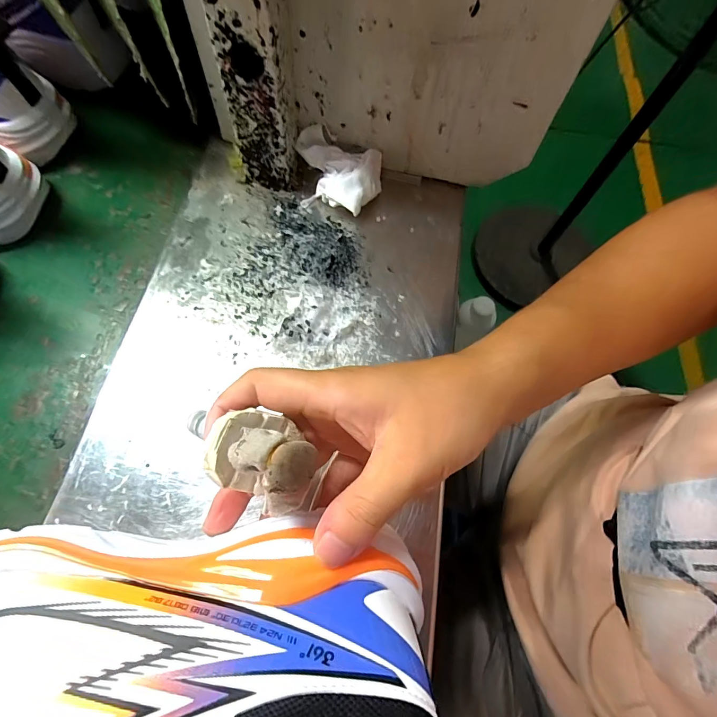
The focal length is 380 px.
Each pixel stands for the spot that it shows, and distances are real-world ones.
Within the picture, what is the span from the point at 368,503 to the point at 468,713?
1.121ft

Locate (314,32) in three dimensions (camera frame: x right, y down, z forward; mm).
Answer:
(-29, -217, 265)

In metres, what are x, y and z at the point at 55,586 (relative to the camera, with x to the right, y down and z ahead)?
(-0.116, 0.088, 0.144)

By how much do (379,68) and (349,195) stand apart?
84 mm

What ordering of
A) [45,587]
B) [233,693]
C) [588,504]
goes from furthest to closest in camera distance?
[588,504] → [45,587] → [233,693]

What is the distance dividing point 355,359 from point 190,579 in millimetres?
170

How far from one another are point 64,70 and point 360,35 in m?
0.308

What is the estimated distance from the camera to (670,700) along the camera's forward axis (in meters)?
0.190

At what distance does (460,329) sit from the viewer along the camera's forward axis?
88.0 cm

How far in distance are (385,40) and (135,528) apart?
0.348 meters

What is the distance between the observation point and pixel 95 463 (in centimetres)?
23.8

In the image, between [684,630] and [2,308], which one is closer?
[684,630]

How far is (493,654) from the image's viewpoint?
13.37 inches

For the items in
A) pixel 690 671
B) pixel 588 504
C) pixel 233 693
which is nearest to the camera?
pixel 233 693

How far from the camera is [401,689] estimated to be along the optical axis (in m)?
0.125

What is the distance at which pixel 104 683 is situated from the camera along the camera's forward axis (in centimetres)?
12.2

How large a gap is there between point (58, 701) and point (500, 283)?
114.3 cm

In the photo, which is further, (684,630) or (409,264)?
(409,264)

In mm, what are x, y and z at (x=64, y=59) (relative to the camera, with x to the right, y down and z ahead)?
(-271, -275, 371)

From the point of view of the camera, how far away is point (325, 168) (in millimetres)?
320

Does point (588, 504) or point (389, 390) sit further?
point (588, 504)

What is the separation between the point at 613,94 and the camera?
1.442 m

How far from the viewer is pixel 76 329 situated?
30.3 cm
